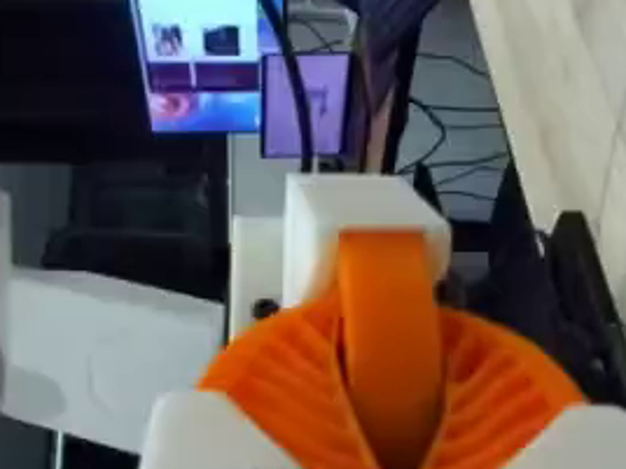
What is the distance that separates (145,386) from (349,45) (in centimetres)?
201.9

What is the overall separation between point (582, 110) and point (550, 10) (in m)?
0.086

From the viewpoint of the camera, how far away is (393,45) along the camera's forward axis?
3.434 ft

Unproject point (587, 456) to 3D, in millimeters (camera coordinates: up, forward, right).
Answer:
(-39, 144, 48)

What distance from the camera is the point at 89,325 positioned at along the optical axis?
304mm

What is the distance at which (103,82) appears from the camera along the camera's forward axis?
3.275 meters

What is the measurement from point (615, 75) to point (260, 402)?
1.110 feet

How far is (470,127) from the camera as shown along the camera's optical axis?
8.147ft

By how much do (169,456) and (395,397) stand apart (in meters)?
0.045

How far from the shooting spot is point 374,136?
1.860 meters

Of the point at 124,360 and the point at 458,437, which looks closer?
the point at 458,437

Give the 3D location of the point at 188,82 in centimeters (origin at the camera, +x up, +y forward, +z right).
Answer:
(38.7, 224.5, -31.5)

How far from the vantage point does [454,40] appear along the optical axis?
2328 mm

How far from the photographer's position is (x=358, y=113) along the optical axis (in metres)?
2.045

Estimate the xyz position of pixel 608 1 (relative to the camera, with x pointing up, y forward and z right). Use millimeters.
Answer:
(122, 441, 154)

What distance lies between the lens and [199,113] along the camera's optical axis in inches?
91.24

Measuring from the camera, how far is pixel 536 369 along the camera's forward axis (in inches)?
6.54

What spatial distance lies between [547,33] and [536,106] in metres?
0.046
